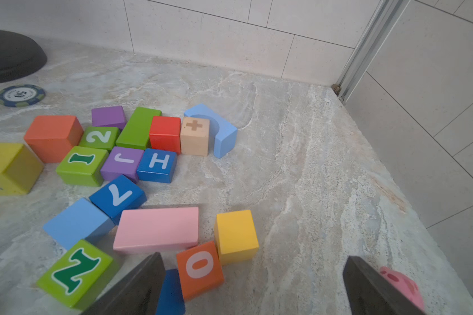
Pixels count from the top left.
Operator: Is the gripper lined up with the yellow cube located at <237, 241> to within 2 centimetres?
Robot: No.
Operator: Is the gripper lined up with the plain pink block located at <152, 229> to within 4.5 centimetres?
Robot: No.
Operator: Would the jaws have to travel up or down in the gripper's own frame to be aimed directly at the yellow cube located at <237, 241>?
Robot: Down.
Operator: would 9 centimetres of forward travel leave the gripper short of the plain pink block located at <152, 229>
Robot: No.
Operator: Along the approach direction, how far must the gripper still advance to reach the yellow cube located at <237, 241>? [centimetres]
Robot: Around 4.1 centimetres.
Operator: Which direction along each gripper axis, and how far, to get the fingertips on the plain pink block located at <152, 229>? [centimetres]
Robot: Left by 8.1 centimetres, then down by 2.9 centimetres, then forward by 4.9 centimetres.
